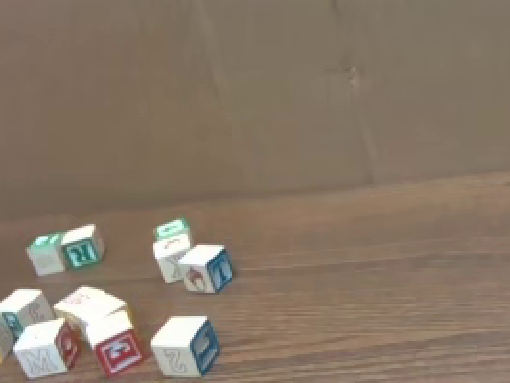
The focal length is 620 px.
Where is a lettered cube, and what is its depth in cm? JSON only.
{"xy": [45, 349], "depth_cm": 44.9}
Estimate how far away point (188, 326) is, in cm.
42.3
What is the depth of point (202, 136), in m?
0.688
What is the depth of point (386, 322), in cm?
43.3
